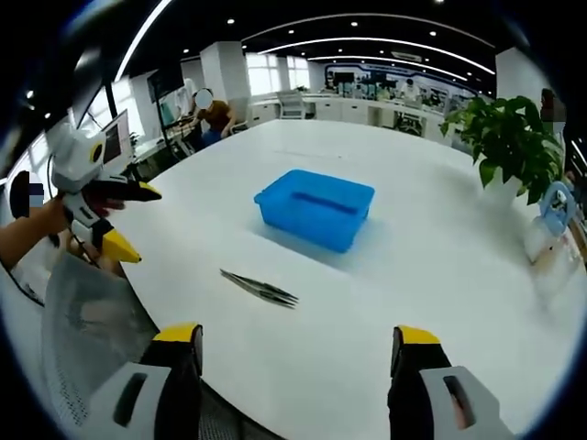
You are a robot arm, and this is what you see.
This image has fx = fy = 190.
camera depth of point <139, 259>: 15.4cm.
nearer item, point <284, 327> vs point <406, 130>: Point <284, 327>.
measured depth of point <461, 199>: 35.5cm.
